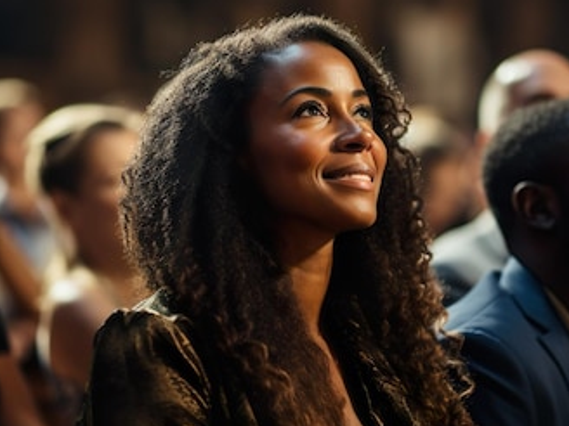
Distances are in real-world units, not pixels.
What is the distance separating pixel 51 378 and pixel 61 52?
6630 mm

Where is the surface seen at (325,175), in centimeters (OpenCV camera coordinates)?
(8, -7, 275)

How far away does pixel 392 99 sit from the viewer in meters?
3.03

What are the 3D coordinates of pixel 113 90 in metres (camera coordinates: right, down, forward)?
(-1.26, -0.90, 10.98)

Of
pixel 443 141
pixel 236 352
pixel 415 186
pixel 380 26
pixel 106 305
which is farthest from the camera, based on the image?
pixel 380 26

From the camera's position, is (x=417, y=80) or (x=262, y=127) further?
(x=417, y=80)

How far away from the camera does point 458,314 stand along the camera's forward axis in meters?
3.41

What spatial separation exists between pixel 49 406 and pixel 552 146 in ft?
6.25

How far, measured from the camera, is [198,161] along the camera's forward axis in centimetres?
274

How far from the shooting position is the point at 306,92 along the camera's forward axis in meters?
2.77

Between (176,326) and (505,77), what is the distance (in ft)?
8.46

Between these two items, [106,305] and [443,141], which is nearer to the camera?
[106,305]

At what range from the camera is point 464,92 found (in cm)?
1464

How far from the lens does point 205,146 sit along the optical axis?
2.75m

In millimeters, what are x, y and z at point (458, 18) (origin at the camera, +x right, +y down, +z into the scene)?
(1754, -1964, 14911)

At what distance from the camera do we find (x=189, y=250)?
2.70 meters

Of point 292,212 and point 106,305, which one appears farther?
point 106,305

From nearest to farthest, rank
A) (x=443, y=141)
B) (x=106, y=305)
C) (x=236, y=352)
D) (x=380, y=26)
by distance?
(x=236, y=352) → (x=106, y=305) → (x=443, y=141) → (x=380, y=26)

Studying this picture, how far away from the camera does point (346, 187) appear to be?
9.02ft

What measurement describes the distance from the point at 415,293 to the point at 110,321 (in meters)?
0.71

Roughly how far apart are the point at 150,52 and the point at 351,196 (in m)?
8.84

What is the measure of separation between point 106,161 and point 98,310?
516 millimetres

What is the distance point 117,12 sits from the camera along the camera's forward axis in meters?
11.2
